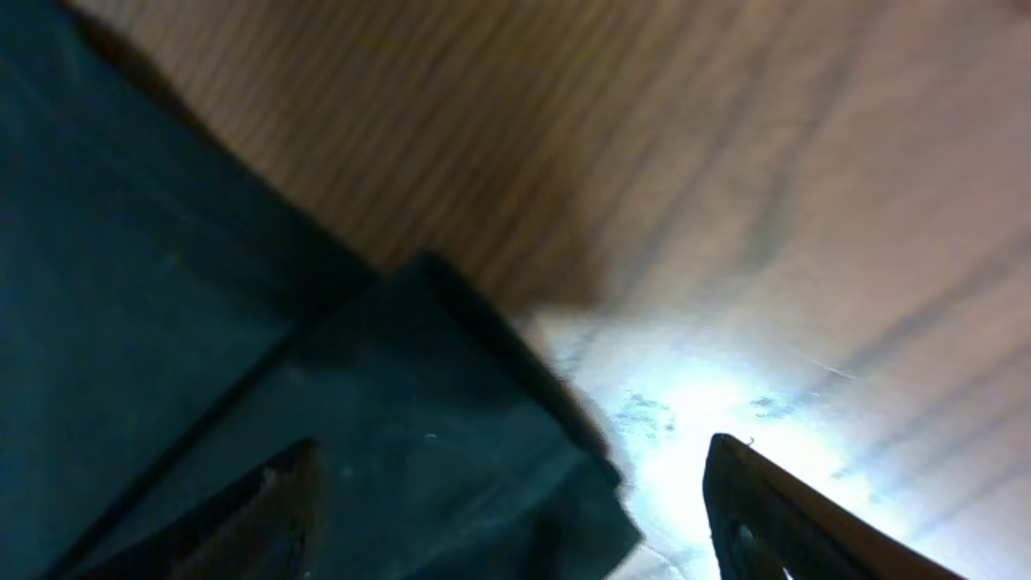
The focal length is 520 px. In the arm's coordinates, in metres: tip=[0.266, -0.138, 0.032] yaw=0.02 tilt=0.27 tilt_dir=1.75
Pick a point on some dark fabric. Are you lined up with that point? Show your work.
Dark fabric: pixel (181, 292)
Going straight down, the gripper lands at: (518, 394)
Gap right in the image ≈ -0.091 m
Gap up in the image ≈ 0.026 m
Image right, in the arm's axes = (cos(yaw), sin(yaw)) = (cos(0.02), sin(0.02)) = (1.000, 0.020)
Image up, in the arm's axes = (-sin(yaw), cos(yaw)) = (-0.020, 1.000)
Move = gap right × image right + gap up × image up = -0.091 × (1.000, 0.020) + 0.026 × (-0.020, 1.000) = (-0.092, 0.024) m
Target = tip + move = (0.266, -0.138) + (-0.092, 0.024) = (0.174, -0.114) m
Length of the move = √((-0.092)² + 0.024²) = 0.095 m
Lined up (within 0.02 m)? 0.095 ≥ 0.02, so no
